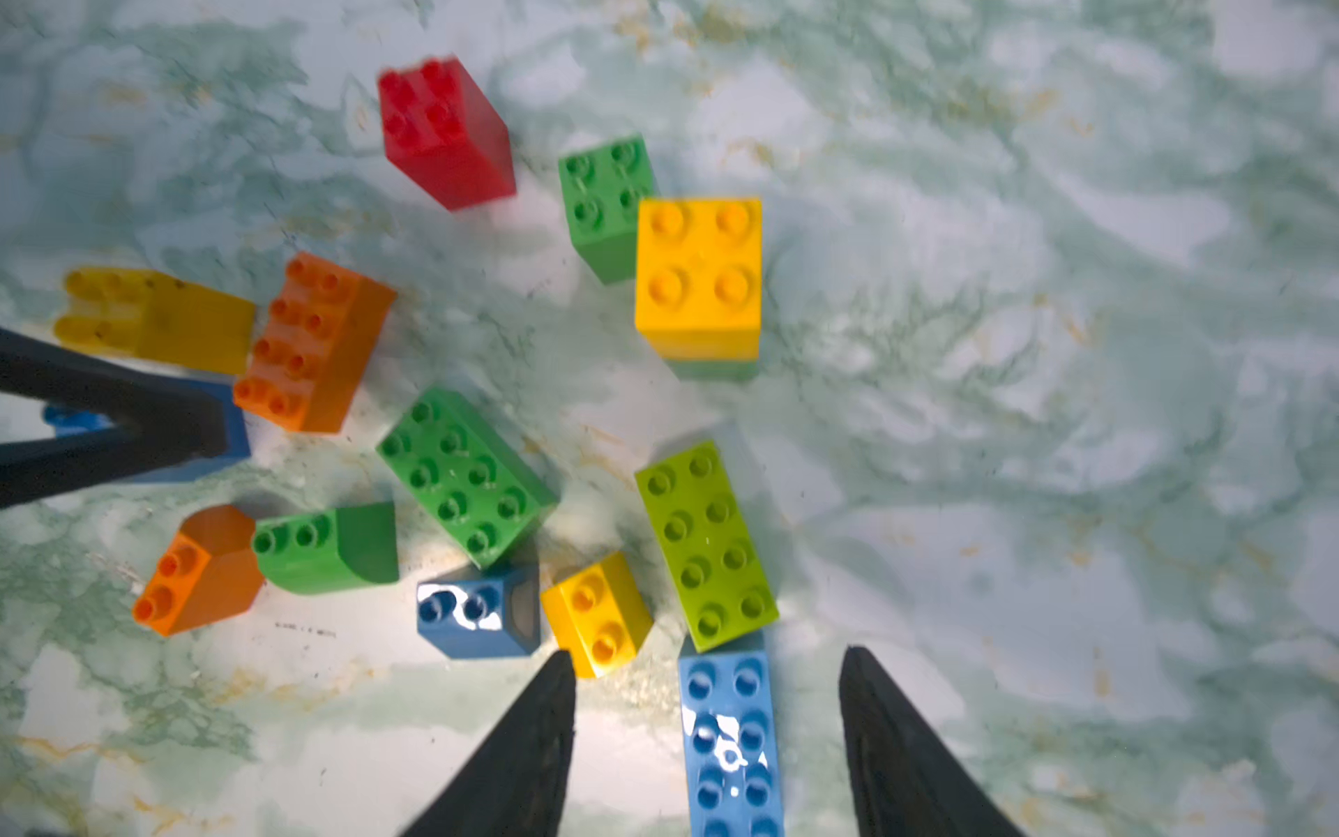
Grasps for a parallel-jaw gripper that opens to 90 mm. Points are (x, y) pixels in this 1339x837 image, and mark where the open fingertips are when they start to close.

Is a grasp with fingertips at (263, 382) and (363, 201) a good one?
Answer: No

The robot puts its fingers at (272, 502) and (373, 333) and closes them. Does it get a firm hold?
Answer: No

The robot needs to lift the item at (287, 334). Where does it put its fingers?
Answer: [[285, 436], [372, 263]]

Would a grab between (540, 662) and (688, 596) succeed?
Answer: Yes

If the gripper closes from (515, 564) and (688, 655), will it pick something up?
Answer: No

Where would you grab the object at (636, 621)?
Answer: [[587, 518], [630, 692]]

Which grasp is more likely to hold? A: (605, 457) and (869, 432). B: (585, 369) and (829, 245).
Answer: B

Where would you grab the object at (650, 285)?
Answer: [[621, 305], [790, 303]]

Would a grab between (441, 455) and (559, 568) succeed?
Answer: No

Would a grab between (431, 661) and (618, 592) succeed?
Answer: No

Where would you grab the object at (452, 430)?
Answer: [[425, 540], [575, 480]]

